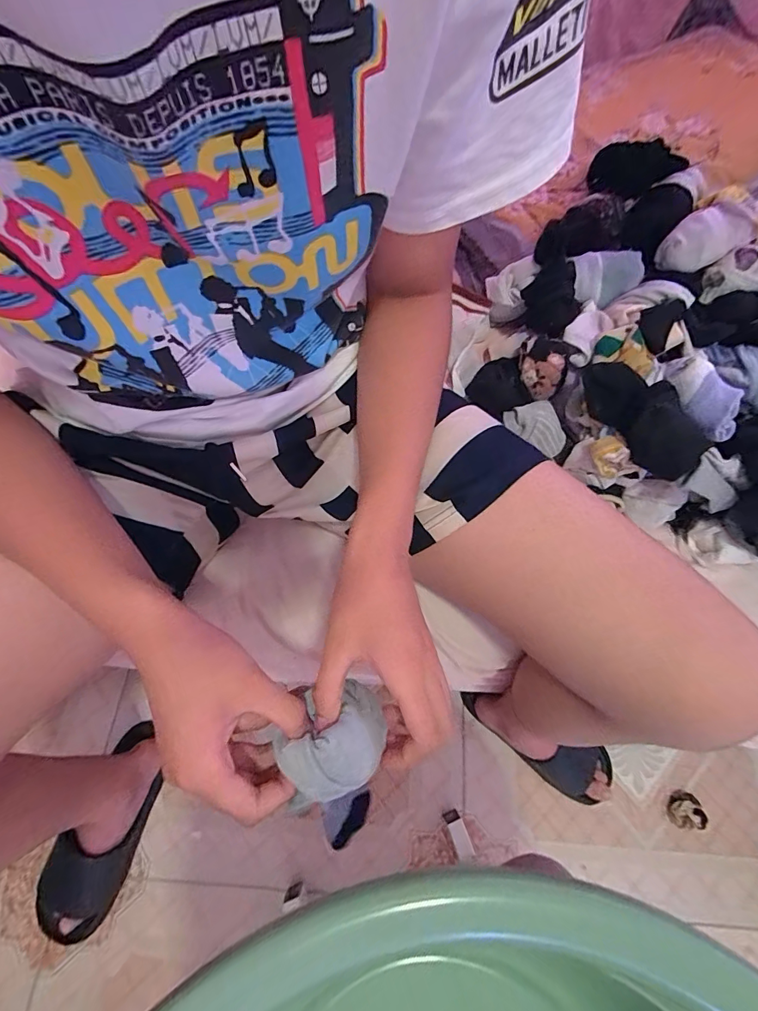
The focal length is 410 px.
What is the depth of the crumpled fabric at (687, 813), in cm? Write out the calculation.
Edges: (666, 814), (706, 814)
Actual size ≈ 6.5 cm
Apparent size = 706 - 666 = 40 px
Distance from the camera = focal length × actual size / apparent size = 410 × 6.5 / 40 = 66.6 cm
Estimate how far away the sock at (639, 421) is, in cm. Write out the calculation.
Edges: (590, 363), (692, 474)
Actual size ≈ 15.5 cm
Apparent size = √((692 - 590)² + (474 - 363)²) = 151 px
Distance from the camera = focal length × actual size / apparent size = 410 × 15.5 / 151 = 42.1 cm
